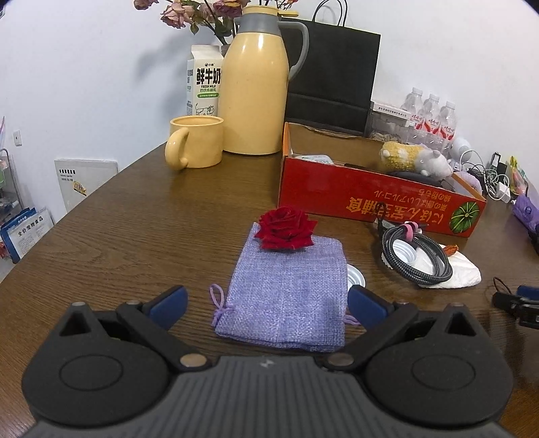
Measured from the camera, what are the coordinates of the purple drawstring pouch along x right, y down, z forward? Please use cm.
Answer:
[1.5, 5.5, 18.7]
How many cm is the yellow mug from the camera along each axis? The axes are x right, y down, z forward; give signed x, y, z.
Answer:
[-11.7, -13.6, 38.5]
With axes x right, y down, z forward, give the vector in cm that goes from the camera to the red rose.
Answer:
[1.6, 0.4, 23.0]
